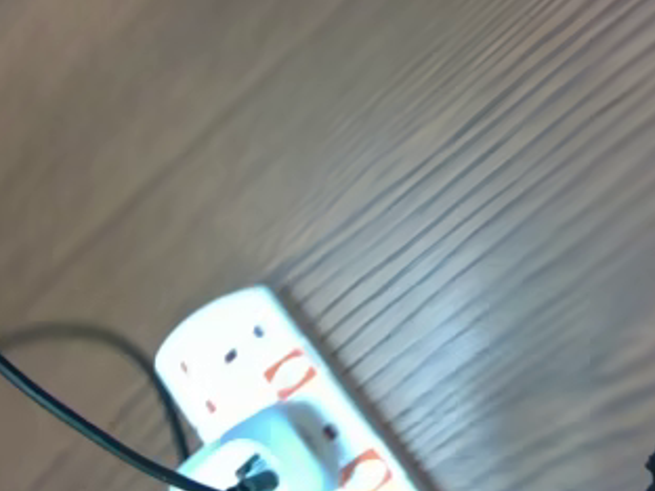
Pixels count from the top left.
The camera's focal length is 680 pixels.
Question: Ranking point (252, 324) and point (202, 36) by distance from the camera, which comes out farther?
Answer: point (202, 36)

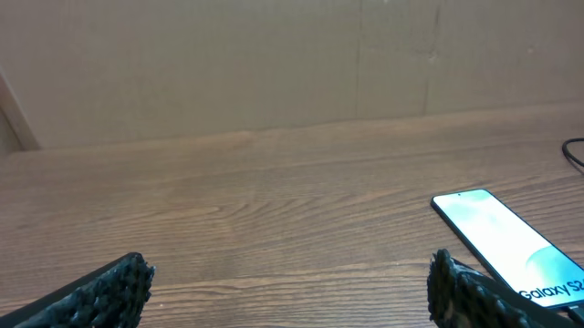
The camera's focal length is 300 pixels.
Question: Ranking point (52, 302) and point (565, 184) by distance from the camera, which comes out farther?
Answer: point (565, 184)

